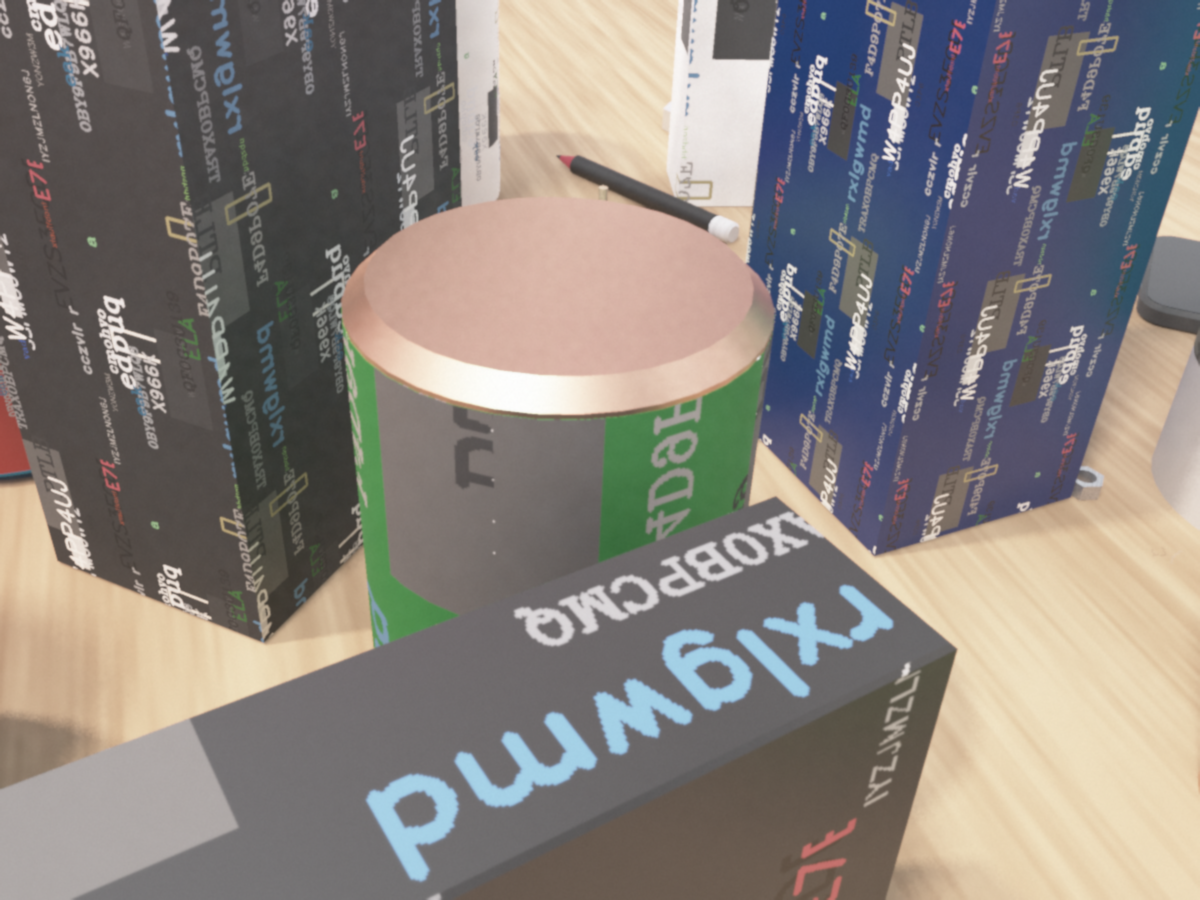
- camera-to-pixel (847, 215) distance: 29.7 cm.
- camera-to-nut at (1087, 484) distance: 34.1 cm.
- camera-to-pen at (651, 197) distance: 49.2 cm.
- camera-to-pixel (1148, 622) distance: 30.3 cm.
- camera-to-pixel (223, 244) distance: 23.2 cm.
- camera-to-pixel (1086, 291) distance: 29.7 cm.
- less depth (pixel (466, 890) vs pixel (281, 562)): Pixel (466, 890).
